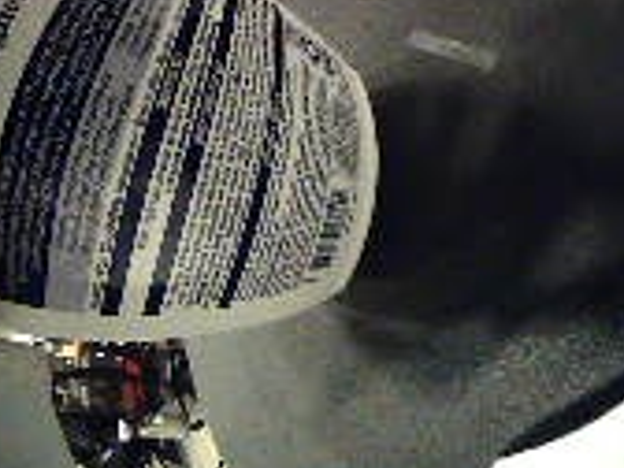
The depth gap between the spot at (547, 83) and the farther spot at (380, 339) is 0.045 metres.
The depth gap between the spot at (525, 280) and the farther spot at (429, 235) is 0.025 metres.
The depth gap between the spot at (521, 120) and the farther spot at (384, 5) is 0.046 metres.
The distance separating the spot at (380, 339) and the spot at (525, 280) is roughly 0.056 metres.
